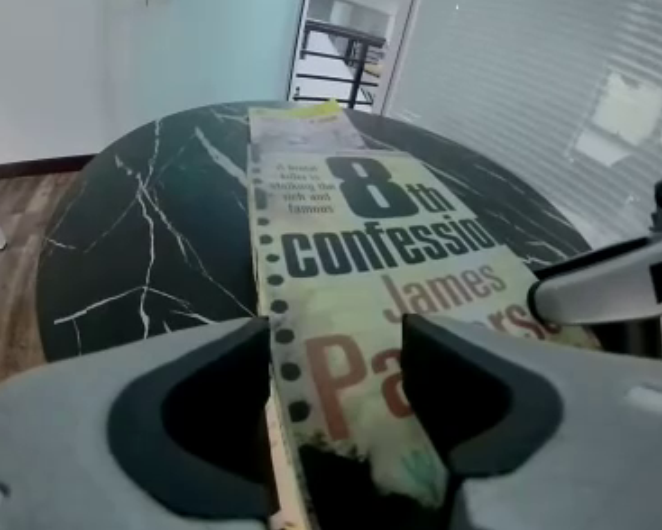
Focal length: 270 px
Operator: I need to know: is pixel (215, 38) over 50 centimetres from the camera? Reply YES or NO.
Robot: YES
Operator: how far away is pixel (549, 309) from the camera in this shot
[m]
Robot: 0.126 metres
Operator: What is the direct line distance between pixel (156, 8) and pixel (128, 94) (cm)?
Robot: 48.2 centimetres
